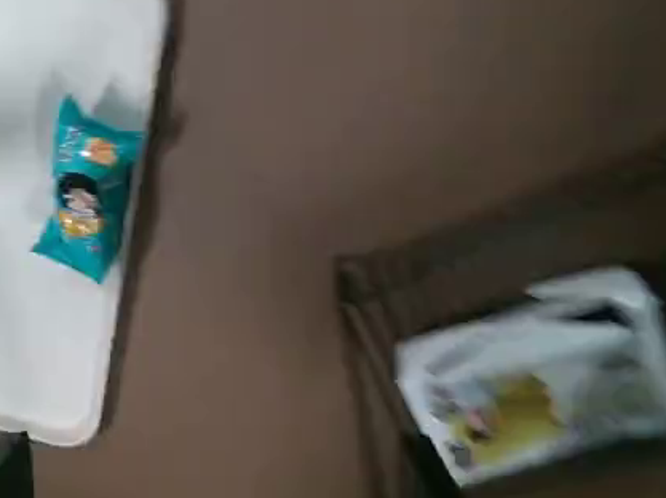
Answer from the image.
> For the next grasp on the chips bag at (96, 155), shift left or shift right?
Left, that's it.
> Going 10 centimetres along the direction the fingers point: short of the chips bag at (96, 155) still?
Yes
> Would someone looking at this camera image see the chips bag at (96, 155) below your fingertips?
No.
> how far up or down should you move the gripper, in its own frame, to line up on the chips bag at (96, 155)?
Move 7.0 centimetres up.
